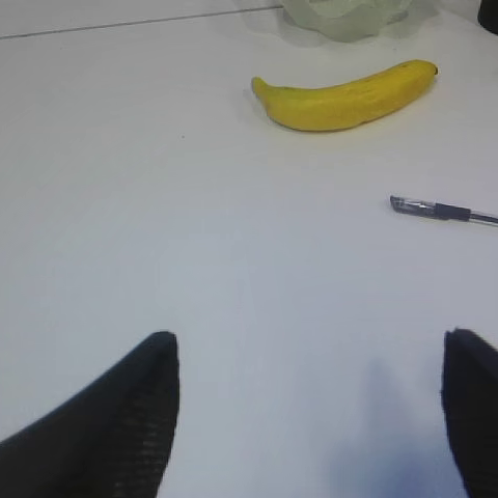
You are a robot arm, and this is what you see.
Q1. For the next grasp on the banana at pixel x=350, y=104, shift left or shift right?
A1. Should be right.

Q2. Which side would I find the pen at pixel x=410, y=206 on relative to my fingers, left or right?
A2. Looks like right.

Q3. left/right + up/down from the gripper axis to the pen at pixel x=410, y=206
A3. It's 9.0 centimeters right and 6.6 centimeters down in the gripper's frame.

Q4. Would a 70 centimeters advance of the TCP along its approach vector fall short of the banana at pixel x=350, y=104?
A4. no

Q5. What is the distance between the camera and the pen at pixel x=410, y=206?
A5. The pen at pixel x=410, y=206 sits about 44.2 centimeters away.

